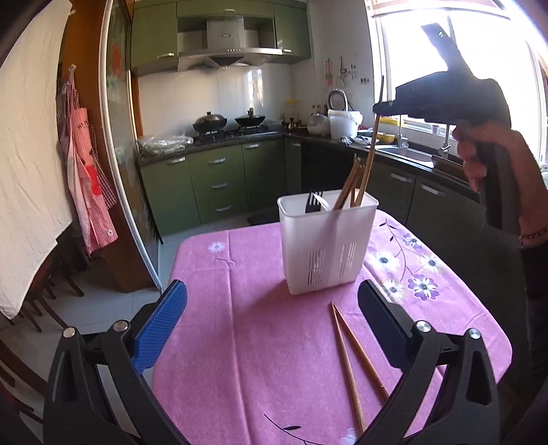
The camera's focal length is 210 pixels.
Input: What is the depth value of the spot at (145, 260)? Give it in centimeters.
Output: About 114.4 centimetres
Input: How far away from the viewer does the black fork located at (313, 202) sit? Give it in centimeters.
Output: About 32.3 centimetres
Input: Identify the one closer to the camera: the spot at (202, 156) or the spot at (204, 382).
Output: The spot at (204, 382)
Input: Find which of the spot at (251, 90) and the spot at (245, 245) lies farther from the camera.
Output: The spot at (251, 90)
